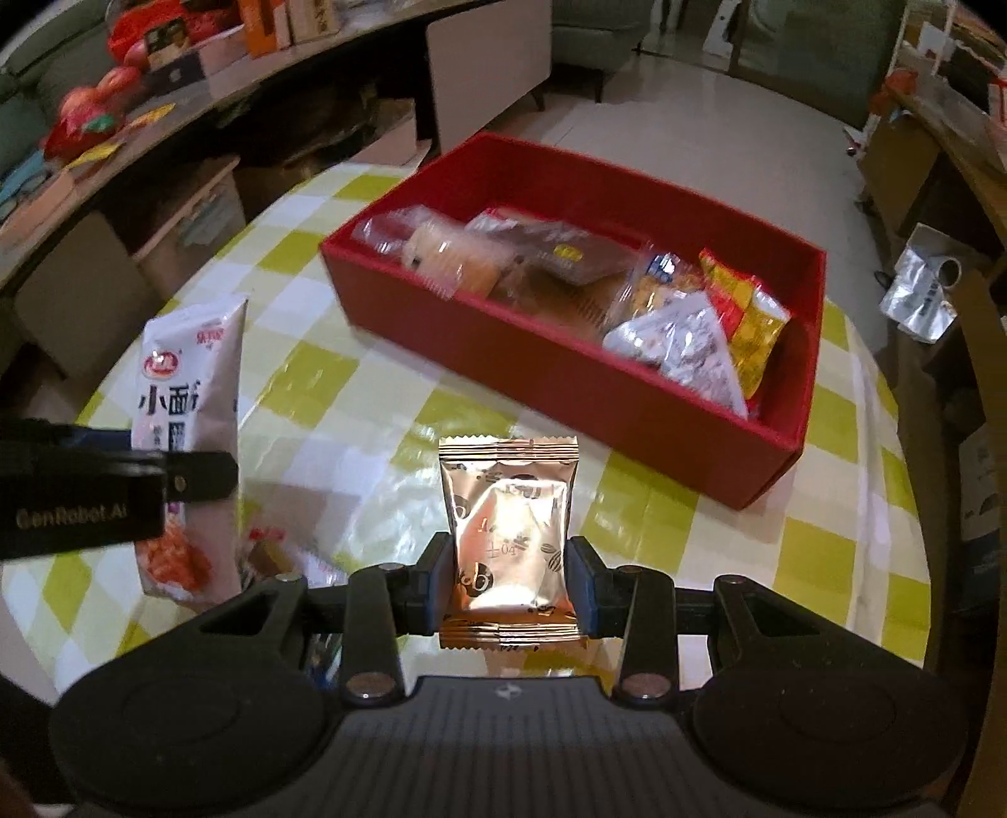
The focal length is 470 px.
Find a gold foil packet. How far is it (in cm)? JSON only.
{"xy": [508, 493], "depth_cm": 14.6}
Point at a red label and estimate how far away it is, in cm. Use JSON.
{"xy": [158, 365], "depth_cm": 15.7}
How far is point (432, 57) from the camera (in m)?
0.57
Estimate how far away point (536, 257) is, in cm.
26.5
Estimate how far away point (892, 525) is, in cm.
24.5
